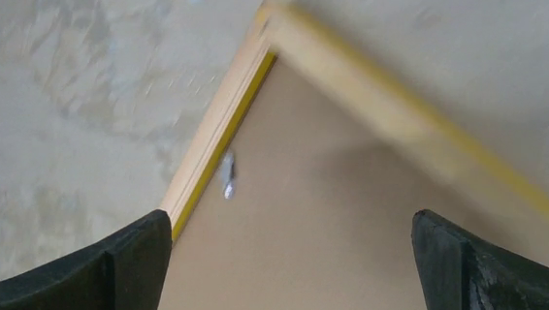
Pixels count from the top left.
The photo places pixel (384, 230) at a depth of 0.184 m.
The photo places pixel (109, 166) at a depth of 0.289 m.
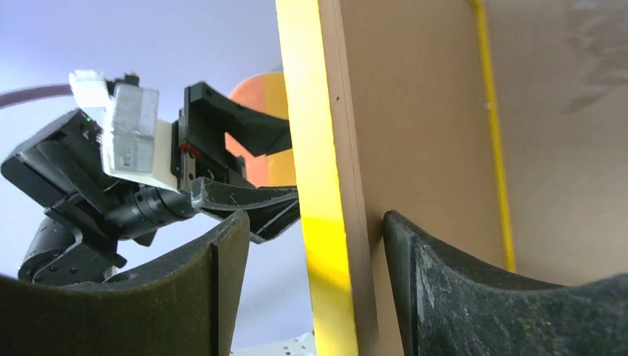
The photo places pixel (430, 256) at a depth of 0.089 m.
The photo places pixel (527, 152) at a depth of 0.297 m.
